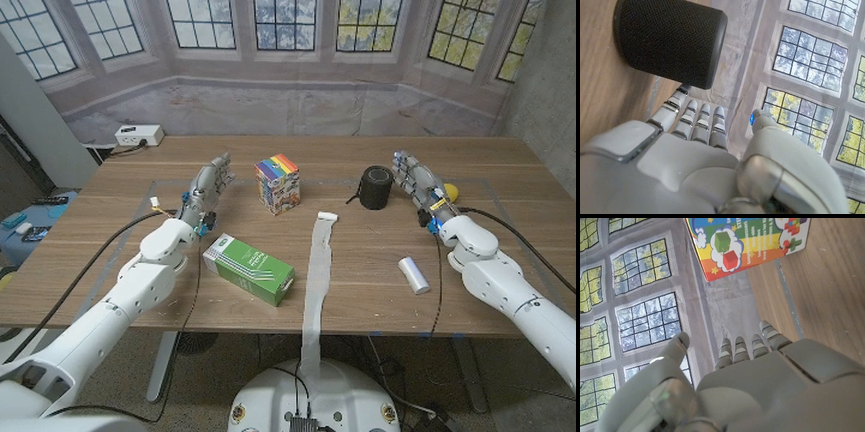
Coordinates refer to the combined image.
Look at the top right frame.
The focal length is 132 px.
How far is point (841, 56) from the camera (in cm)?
50.4
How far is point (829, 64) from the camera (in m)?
0.50
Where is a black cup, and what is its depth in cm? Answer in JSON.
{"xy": [671, 38], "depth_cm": 12.5}
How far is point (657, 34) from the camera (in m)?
0.12
